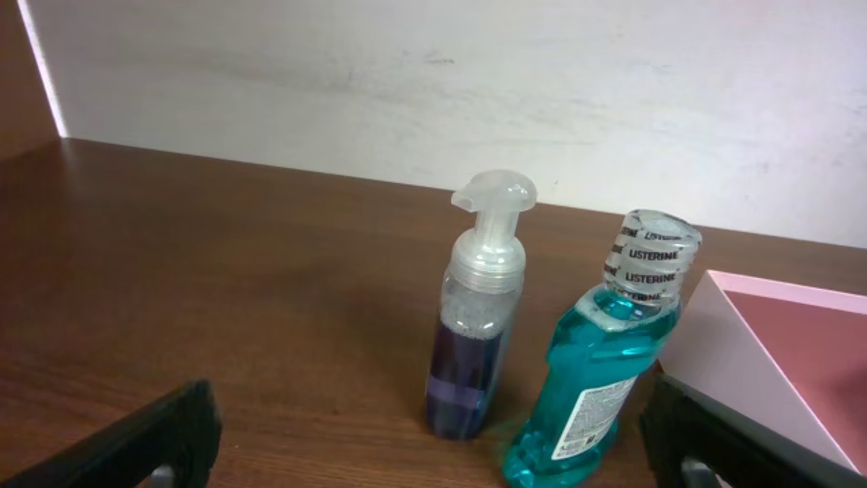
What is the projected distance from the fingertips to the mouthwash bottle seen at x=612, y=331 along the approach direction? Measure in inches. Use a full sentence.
Measured along the approach axis, the fingertips are short of the mouthwash bottle seen at x=612, y=331 by 3 inches.
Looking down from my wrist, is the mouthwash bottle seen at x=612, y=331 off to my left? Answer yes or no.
No
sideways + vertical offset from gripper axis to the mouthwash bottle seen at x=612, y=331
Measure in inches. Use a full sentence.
In the end effector's frame, pointing the fingers straight at the mouthwash bottle seen at x=612, y=331 calls for a shift of 3 inches right and 2 inches down.
